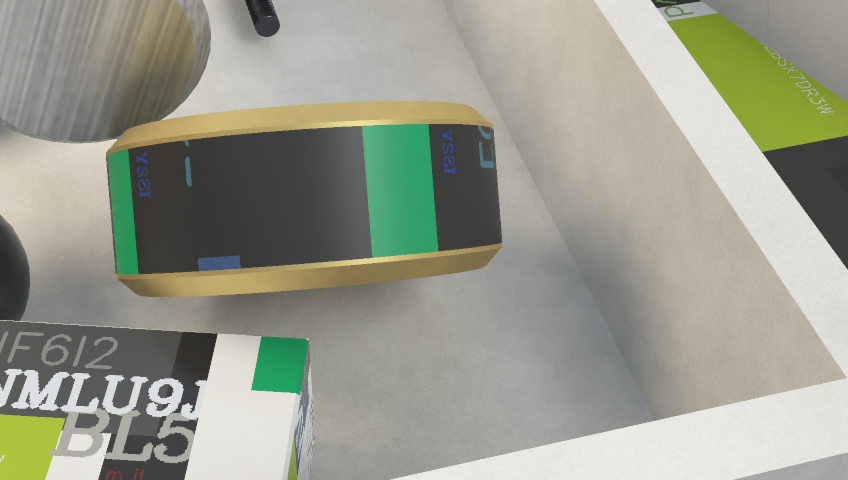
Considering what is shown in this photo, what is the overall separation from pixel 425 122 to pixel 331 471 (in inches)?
3.25

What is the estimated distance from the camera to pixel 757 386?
0.696 ft

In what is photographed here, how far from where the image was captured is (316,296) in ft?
0.939

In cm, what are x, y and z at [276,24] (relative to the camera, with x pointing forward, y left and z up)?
(35.1, 4.6, 6.7)

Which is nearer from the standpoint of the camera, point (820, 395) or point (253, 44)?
point (820, 395)

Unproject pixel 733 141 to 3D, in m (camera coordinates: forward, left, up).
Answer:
(0.223, -0.061, 0.019)

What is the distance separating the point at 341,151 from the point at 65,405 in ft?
0.234

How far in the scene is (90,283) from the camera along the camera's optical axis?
0.287m

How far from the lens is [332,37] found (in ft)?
1.193

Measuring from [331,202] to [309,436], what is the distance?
0.192ft

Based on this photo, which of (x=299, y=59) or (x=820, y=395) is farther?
(x=299, y=59)

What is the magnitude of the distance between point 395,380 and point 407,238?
0.061 m

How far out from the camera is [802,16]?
0.356 m

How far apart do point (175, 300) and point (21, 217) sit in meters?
0.053

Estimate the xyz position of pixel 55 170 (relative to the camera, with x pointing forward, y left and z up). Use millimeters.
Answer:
(316, 103, 19)

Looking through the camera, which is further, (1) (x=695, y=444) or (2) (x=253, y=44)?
(2) (x=253, y=44)

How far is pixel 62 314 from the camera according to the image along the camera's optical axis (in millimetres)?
279

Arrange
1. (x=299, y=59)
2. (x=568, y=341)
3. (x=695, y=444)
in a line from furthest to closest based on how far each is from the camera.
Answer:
(x=299, y=59) → (x=568, y=341) → (x=695, y=444)

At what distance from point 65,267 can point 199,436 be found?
0.320 feet

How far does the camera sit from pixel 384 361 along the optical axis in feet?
0.894

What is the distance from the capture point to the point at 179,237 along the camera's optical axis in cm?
21.7

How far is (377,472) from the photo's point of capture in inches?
9.87

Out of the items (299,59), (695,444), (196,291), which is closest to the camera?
(695,444)
